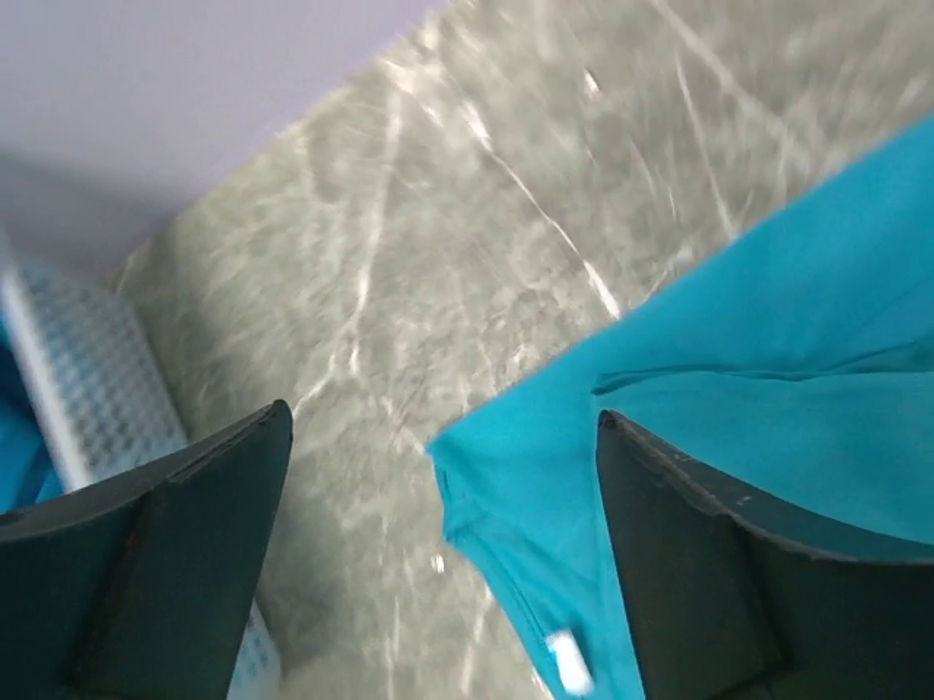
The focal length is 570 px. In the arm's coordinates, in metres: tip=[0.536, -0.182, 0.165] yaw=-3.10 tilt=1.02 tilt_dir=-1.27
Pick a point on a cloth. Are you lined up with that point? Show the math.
Cloth: pixel (780, 363)
Going straight down, the gripper lands at: (559, 415)
Gap right in the picture ≈ 0.093 m
Gap up in the picture ≈ 0.022 m
Picture right, in the arm's axes = (cos(yaw), sin(yaw)) = (cos(-3.10), sin(-3.10)) = (-0.999, -0.042)
Picture up, in the arm's axes = (-sin(yaw), cos(yaw)) = (0.042, -0.999)
Move = gap right · picture right + gap up · picture up = 0.093 · (-0.999, -0.042) + 0.022 · (0.042, -0.999) = (-0.092, -0.026) m
Target = tip + move = (0.536, -0.182) + (-0.092, -0.026) = (0.444, -0.208) m
Distance to move = √((-0.092)² + (-0.026)²) = 0.096 m
Lined up (within 0.02 m)? 0.096 ≥ 0.02, so no
